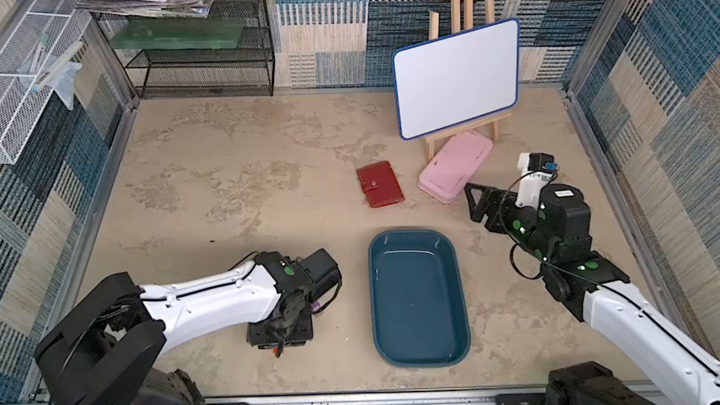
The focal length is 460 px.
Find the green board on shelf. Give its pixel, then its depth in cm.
(134, 33), 101.8 cm
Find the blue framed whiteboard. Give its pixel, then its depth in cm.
(466, 78), 95.4 cm
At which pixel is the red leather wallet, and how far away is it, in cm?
(382, 186), 103.1 cm
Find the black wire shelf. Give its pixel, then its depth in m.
(245, 71), 1.216 m
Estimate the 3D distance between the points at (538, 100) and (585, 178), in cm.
24.8
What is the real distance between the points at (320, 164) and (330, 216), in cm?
15.2
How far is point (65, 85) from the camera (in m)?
0.790
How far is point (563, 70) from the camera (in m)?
1.242
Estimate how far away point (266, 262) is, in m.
0.629
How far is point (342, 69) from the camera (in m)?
1.227
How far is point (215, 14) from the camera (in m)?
0.869
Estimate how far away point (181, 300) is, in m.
0.497
